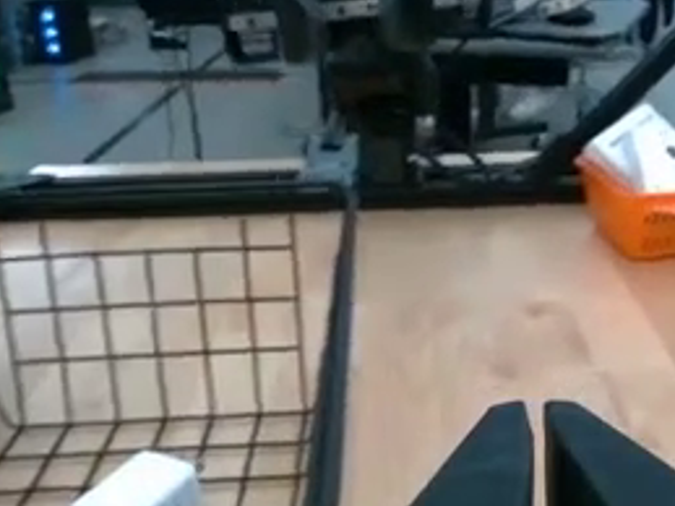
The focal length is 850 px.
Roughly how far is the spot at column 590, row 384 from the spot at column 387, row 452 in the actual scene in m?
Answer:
0.127 m
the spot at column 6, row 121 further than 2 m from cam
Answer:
yes
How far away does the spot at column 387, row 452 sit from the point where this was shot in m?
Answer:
0.419 m
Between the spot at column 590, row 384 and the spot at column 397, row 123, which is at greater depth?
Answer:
the spot at column 397, row 123
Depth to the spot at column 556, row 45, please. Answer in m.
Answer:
1.157 m
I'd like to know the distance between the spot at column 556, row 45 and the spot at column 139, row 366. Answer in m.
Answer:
0.842 m
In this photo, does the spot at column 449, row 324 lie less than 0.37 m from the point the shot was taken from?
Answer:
no
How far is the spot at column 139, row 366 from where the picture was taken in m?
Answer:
0.523 m
